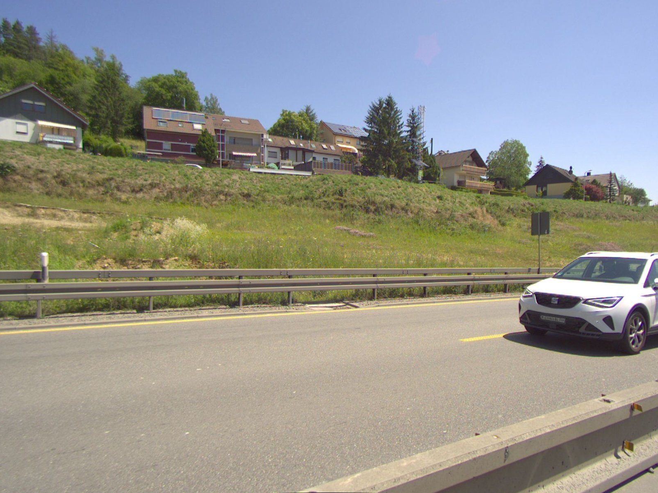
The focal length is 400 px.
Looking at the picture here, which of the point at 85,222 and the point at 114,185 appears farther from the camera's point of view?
the point at 114,185

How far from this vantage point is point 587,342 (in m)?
6.61

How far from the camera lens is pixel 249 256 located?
13.7 m

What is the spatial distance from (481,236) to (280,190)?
2104cm

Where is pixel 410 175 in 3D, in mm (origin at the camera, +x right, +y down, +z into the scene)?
(11478, -9563, 56935)

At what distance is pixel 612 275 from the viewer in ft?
22.8

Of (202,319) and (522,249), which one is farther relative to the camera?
(522,249)

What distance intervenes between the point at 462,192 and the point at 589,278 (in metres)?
49.8

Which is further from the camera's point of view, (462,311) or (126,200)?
(126,200)

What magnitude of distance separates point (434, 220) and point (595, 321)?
1368 inches

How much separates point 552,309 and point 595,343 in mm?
908

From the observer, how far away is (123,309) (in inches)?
328

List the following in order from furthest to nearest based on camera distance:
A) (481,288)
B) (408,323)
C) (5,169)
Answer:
(5,169) → (481,288) → (408,323)

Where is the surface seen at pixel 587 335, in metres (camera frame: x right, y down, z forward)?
(4.57, 1.51, 7.12)

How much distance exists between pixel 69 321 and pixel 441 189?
46340 millimetres

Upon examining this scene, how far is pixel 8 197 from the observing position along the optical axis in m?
29.8

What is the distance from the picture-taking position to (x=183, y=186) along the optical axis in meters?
39.7

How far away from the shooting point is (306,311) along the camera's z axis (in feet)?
29.7

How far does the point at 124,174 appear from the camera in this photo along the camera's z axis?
124 feet

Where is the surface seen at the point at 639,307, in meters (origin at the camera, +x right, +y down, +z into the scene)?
(4.89, 0.93, 6.35)

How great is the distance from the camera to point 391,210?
3935 centimetres

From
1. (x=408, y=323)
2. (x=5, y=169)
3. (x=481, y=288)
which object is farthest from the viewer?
(x=5, y=169)

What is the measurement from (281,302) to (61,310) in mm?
4616
